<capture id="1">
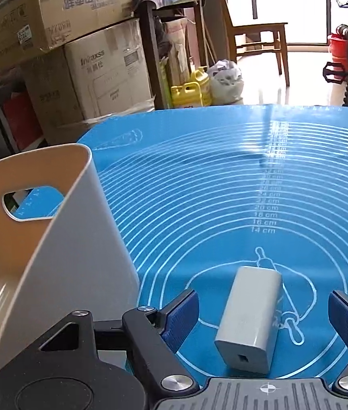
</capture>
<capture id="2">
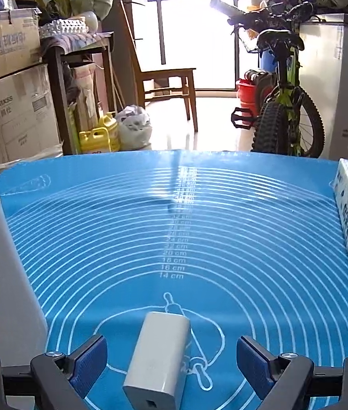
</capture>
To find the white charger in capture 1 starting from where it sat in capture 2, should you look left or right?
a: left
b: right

b: right

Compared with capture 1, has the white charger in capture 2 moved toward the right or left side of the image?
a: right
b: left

b: left

